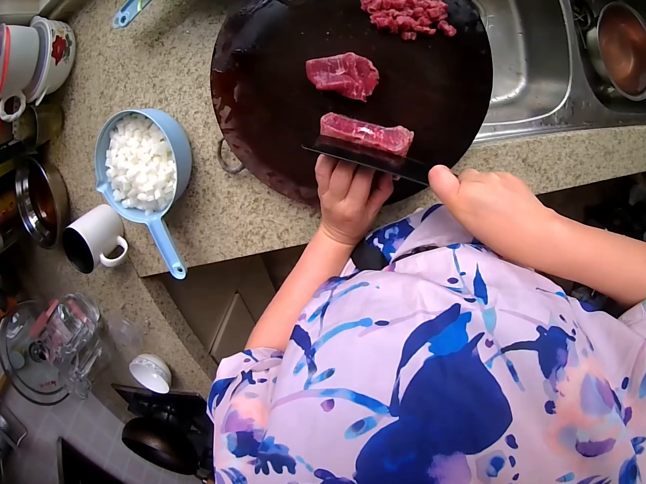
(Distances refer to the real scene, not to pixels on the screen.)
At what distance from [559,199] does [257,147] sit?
219.8 centimetres

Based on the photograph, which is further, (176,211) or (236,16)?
(176,211)

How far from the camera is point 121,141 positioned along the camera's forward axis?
0.372m

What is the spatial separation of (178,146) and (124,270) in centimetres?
35.8

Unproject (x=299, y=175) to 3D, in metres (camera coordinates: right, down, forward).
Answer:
(-0.033, -0.088, 0.405)

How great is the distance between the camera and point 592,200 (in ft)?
4.389

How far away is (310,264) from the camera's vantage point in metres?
0.392

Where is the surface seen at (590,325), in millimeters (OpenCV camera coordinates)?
(235, 83, 191)

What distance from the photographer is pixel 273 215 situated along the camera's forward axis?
48.2 centimetres

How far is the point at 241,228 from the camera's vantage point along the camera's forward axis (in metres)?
0.496

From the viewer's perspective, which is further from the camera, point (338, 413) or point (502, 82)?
point (502, 82)

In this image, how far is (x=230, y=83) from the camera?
35.0 centimetres

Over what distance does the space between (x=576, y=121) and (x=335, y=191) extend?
472 mm

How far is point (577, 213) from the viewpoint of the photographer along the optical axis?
1553mm

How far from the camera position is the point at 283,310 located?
1.253 ft

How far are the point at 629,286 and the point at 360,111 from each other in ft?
1.205

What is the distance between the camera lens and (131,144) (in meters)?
0.371

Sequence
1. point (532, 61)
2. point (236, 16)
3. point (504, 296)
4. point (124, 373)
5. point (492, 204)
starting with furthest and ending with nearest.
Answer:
point (124, 373)
point (532, 61)
point (236, 16)
point (492, 204)
point (504, 296)

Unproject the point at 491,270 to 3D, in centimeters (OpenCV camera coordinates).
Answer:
(13.9, 2.5, 22.7)

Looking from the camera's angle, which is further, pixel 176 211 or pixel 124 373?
pixel 124 373

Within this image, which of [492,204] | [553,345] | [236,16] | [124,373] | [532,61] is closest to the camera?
[553,345]

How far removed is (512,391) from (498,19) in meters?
0.667

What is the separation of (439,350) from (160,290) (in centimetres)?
63.0
